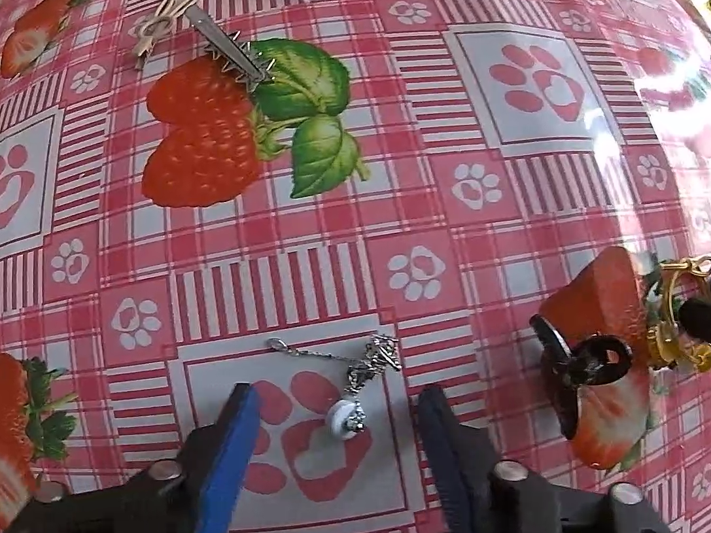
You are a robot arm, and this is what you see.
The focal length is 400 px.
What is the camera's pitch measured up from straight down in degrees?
13
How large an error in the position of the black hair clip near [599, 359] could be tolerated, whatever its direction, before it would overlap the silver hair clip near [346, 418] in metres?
0.043
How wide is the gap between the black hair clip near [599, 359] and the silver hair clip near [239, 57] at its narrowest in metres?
0.128
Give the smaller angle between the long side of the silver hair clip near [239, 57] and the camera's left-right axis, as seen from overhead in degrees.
47
